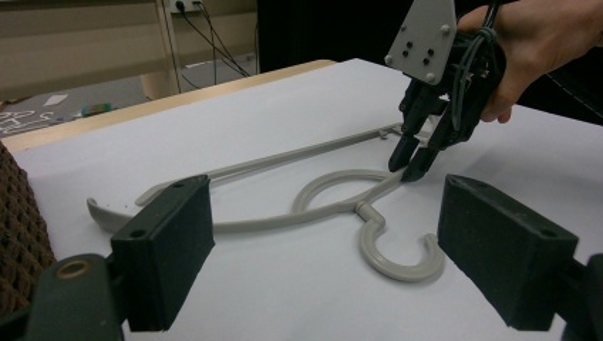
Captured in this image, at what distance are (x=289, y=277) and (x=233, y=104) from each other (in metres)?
0.319

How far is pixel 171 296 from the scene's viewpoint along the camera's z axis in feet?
0.241

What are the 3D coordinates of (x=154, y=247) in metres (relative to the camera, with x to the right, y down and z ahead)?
(-0.032, 0.017, 0.067)

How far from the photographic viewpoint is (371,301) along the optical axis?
21.2cm

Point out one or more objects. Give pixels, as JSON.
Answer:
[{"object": "hanger", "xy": [313, 206]}]

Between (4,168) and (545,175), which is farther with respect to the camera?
(545,175)

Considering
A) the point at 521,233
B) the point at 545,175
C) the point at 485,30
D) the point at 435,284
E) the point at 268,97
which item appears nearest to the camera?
the point at 521,233

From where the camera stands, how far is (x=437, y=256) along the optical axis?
0.782ft

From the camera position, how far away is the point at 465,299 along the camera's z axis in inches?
8.47

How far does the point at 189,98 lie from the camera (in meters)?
0.525

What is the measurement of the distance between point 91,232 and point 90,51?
1.460 m

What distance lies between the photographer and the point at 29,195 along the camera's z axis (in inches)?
10.11

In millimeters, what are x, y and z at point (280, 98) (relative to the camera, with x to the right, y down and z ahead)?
(-33, -115, 494)

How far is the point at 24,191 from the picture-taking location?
9.88 inches

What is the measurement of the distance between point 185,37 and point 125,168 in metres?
1.479

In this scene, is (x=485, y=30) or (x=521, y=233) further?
(x=485, y=30)

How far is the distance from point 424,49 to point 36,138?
480 mm

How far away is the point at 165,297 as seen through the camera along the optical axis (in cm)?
7.1
